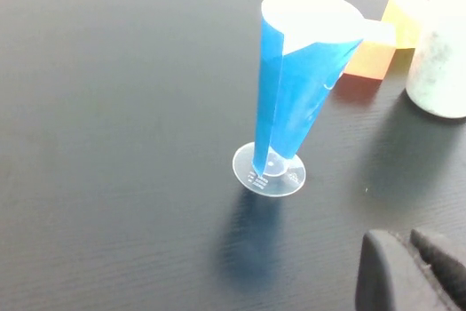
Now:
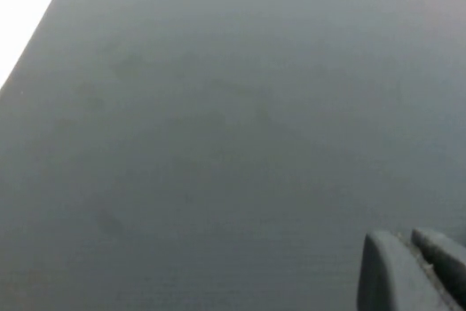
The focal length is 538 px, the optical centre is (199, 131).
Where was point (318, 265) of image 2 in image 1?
[98, 296]
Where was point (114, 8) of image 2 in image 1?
out of view
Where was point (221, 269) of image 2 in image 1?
out of view
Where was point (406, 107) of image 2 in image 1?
[169, 136]
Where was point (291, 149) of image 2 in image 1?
[76, 189]
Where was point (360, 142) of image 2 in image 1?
[133, 175]
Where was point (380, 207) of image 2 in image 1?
[147, 235]
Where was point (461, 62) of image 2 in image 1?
[211, 88]
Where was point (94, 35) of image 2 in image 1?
out of view
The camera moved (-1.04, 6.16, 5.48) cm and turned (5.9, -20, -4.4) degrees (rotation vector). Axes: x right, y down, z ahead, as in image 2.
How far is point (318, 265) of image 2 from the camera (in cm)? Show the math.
Same point in image 1: (98, 296)
Lens distortion: small
With the camera's turn undone = (98, 296) rotated by (-5.9, 20, 4.4) degrees = (272, 356)
Disparity in y = 356 - 265 = 91 px
Pixels from centre = 356 - 131 = 225 px
Depth = (focal length * move down - pixels from centre * move ahead) / disparity = (538 * 6.16 - 225 * 5.48) / 91 = (3314.08 - 1233) / 91 = 2081.08 / 91 = 22.9 cm
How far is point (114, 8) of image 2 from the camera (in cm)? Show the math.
Same point in image 1: out of view, so can't triangulate
Estimated depth ≈ 44.6 cm
